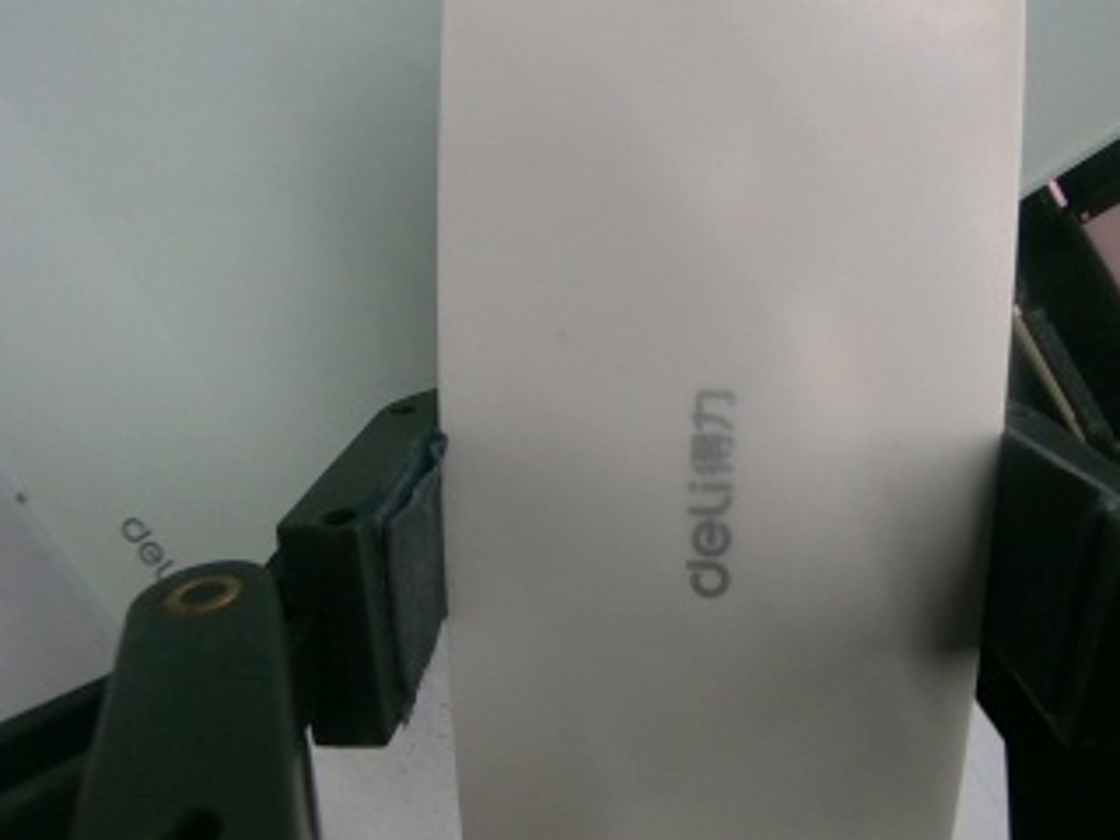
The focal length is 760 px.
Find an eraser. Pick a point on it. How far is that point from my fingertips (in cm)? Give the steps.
Where the fingertips would meet: at (698, 478), depth ≈ 11.2 cm
Eraser: at (722, 351), depth ≈ 8.4 cm
Ahead = object depth − fingertip depth = 8.4 − 11.2 = -2.8 cm
Right of the fingertips ≈ 0.0 cm
Down from the fingertips ≈ -1.6 cm
Total distance = √(ahead² + right² + down²) = √((-2.8)² + 0.0² + (-1.6)²) = 3.2 cm
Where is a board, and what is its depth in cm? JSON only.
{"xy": [162, 264], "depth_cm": 11.1}
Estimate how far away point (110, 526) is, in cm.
11.8
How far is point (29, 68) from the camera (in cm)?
10.8
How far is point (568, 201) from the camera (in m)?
0.084
